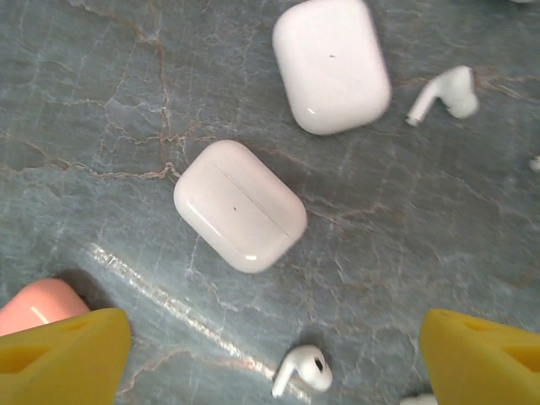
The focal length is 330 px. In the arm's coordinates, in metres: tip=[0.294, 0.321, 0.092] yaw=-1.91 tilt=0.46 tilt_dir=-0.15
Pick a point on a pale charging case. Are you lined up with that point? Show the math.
Pale charging case: pixel (329, 55)
Going straight down, the gripper lands at: (287, 269)
Gap right in the image: about 0.020 m
Gap up in the image: about 0.097 m
Image right, in the arm's axes = (cos(yaw), sin(yaw)) = (cos(-1.91), sin(-1.91)) = (-0.333, -0.943)
Image up, in the arm's axes = (-sin(yaw), cos(yaw)) = (0.943, -0.333)
Move = gap right * image right + gap up * image up = 0.020 * (-0.333, -0.943) + 0.097 * (0.943, -0.333) = (0.085, -0.051) m
Goal = tip + move = (0.294, 0.321) + (0.085, -0.051) = (0.379, 0.270) m
Length of the move = sqrt(0.085^2 + (-0.051)^2) = 0.099 m
Lined up (within 0.02 m)? 0.099 >= 0.02, so no
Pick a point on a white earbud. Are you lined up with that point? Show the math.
White earbud: pixel (452, 86)
Going straight down, the gripper lands at: (287, 269)
Gap right in the image: about 0.075 m
Gap up in the image: about 0.085 m
Image right, in the arm's axes = (cos(yaw), sin(yaw)) = (cos(-1.91), sin(-1.91)) = (-0.333, -0.943)
Image up, in the arm's axes = (-sin(yaw), cos(yaw)) = (0.943, -0.333)
Move = gap right * image right + gap up * image up = 0.075 * (-0.333, -0.943) + 0.085 * (0.943, -0.333) = (0.055, -0.099) m
Goal = tip + move = (0.294, 0.321) + (0.055, -0.099) = (0.349, 0.222) m
Length of the move = sqrt(0.055^2 + (-0.099)^2) = 0.113 m
Lined up (within 0.02 m)? 0.113 >= 0.02, so no
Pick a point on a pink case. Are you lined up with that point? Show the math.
Pink case: pixel (47, 301)
Going straight down, the gripper lands at: (287, 269)
Gap right in the image: about -0.114 m
Gap up in the image: about -0.014 m
Image right, in the arm's axes = (cos(yaw), sin(yaw)) = (cos(-1.91), sin(-1.91)) = (-0.333, -0.943)
Image up, in the arm's axes = (-sin(yaw), cos(yaw)) = (0.943, -0.333)
Move = gap right * image right + gap up * image up = -0.114 * (-0.333, -0.943) + (-0.014) * (0.943, -0.333) = (0.025, 0.112) m
Goal = tip + move = (0.294, 0.321) + (0.025, 0.112) = (0.319, 0.433) m
Length of the move = sqrt(0.025^2 + 0.112^2) = 0.115 m
Lined up (within 0.02 m)? 0.115 >= 0.02, so no
